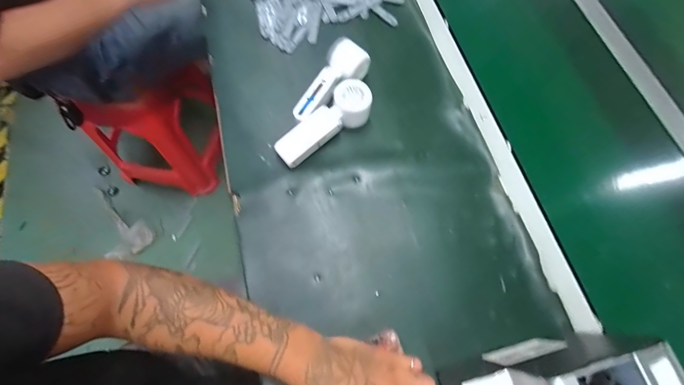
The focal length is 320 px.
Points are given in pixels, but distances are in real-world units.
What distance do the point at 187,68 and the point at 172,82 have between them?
58 mm

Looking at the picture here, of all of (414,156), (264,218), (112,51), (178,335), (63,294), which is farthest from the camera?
(112,51)

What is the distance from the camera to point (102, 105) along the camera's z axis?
81.2 cm

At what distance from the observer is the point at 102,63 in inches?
27.65

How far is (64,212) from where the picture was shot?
1258 millimetres

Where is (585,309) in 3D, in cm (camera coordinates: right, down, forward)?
(32.0, 15.4, 42.1)

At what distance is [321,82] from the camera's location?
1.645 ft

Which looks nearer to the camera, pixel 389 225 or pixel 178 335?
pixel 178 335

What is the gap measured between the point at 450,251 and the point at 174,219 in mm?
1086

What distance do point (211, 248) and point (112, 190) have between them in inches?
17.79

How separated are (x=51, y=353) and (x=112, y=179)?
3.859 feet

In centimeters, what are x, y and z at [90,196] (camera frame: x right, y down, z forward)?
(-98.5, 1.6, 125.5)

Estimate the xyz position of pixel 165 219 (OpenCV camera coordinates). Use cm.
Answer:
(-66.8, 10.0, 121.2)

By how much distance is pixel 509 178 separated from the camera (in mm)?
503

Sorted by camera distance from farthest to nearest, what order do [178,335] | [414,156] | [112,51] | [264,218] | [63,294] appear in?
[112,51], [414,156], [264,218], [178,335], [63,294]

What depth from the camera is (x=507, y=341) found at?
41.2cm

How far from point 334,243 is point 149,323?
0.778 ft

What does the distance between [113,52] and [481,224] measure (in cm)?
80.9

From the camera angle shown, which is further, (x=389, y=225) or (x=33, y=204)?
(x=33, y=204)

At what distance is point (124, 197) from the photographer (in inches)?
49.17

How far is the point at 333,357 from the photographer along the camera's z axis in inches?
12.99

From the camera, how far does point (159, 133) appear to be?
100.4cm
